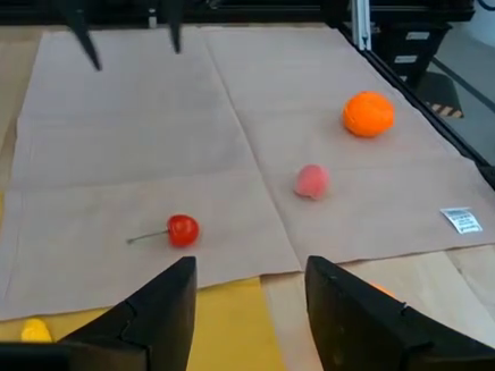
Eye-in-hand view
Query: Which vertical direction in the image takes the gripper toward the orange ball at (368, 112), down or up?
1. up
2. down
Result: 1
Query: Would the gripper be moving toward the orange ball if it shifted to the right?
1. Yes
2. No
Result: 1
Query: Suppose the gripper extends 30 inches forward. Do the fingertips end up short of the point level with the orange ball?
1. No
2. Yes
Result: 1
